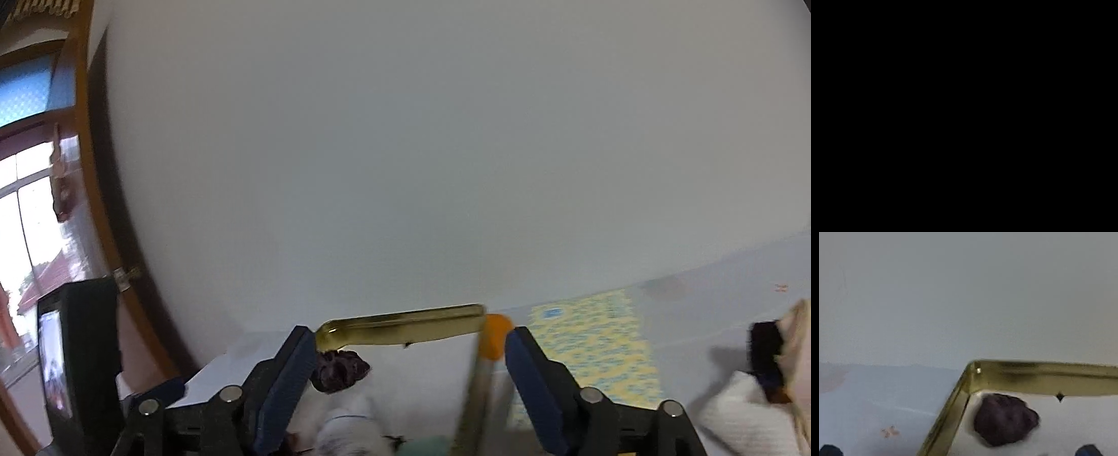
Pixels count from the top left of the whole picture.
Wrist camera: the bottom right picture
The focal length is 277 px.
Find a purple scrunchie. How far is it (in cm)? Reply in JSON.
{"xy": [1006, 419], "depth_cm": 22.0}
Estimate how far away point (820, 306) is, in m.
0.392
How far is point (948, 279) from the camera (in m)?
0.318
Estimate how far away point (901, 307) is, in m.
0.355
